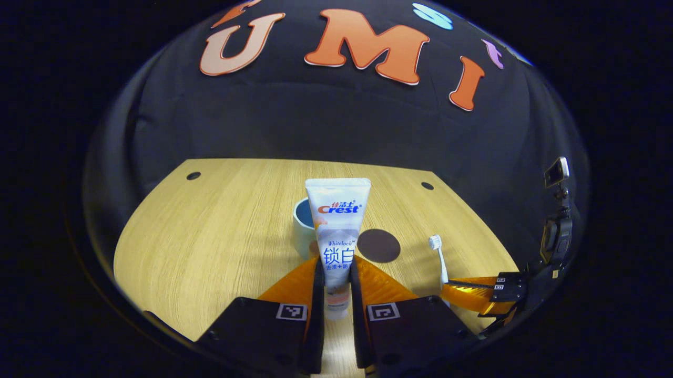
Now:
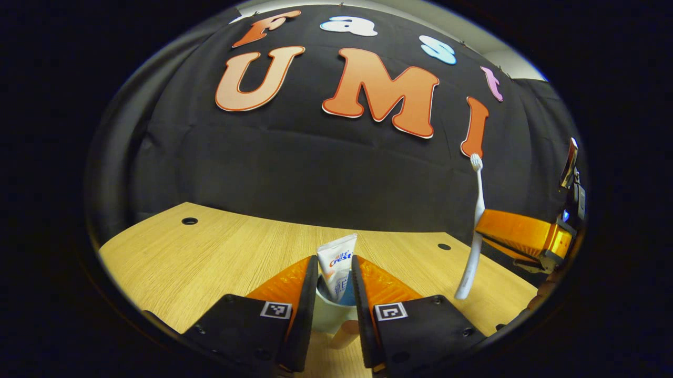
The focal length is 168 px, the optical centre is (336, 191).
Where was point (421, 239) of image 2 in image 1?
[406, 175]
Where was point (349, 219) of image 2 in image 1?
[336, 156]
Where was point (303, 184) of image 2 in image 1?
[292, 126]
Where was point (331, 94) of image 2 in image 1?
[313, 48]
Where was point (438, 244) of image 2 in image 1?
[422, 183]
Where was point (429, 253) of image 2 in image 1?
[412, 192]
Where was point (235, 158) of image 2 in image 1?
[227, 112]
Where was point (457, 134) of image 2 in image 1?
[446, 85]
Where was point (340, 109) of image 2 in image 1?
[322, 60]
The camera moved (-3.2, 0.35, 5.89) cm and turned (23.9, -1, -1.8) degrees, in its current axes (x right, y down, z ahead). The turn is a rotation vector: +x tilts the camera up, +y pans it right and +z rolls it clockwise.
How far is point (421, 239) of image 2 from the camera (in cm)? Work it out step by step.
Match in image 1: (406, 175)
Lens distortion: too large to triangulate
Estimated depth ≈ 54.4 cm
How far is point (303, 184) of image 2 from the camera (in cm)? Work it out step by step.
Match in image 1: (292, 126)
Lens distortion: too large to triangulate
Estimated depth ≈ 49.2 cm
